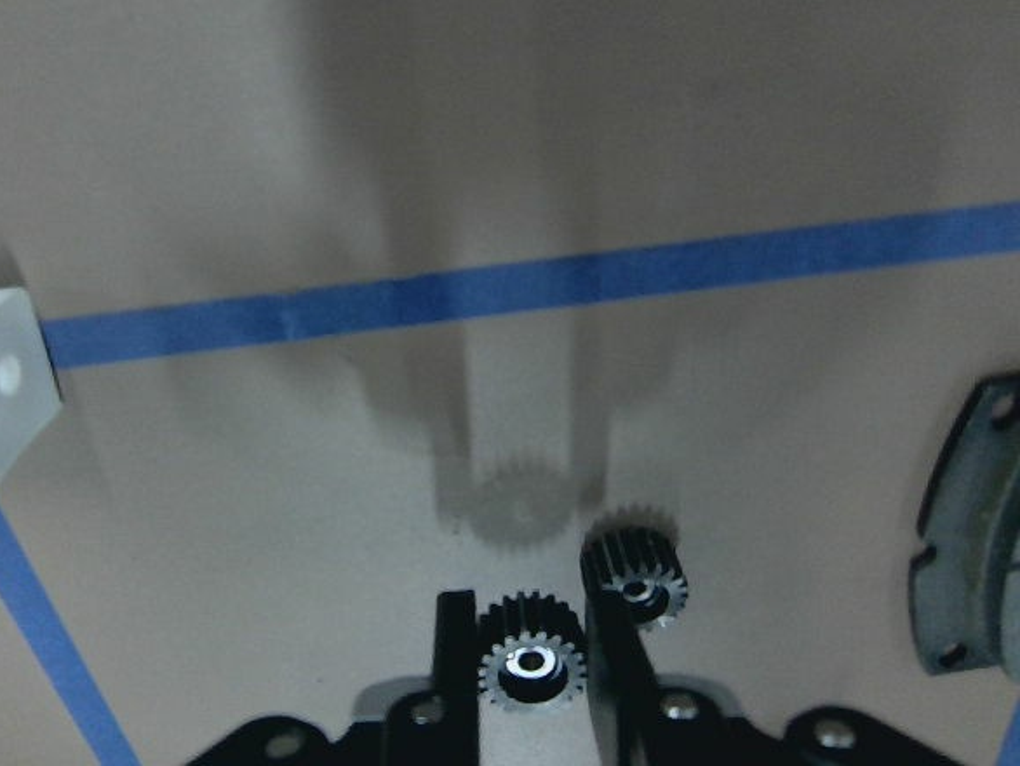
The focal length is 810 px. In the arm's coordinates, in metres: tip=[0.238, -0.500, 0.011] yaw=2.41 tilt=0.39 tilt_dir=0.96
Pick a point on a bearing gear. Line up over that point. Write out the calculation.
Bearing gear: pixel (535, 671)
Spot straight below the gripper: (528, 629)
Offset right in the image ~ 0.002 m
Offset up in the image ~ -0.011 m
Image right, in the arm's axes = (cos(yaw), sin(yaw)) = (cos(2.41), sin(2.41)) = (-0.744, 0.668)
Image up, in the arm's axes = (-sin(yaw), cos(yaw)) = (-0.668, -0.744)
Move = offset right * image right + offset up * image up = 0.002 * (-0.744, 0.668) + (-0.011) * (-0.668, -0.744) = (0.006, 0.010) m
Goal = tip + move = (0.238, -0.500) + (0.006, 0.010) = (0.244, -0.490) m
Distance to move = sqrt(0.006**2 + 0.010**2) = 0.012 m
Lined up to begin with (within 0.02 m)? 0.012 < 0.02, so yes
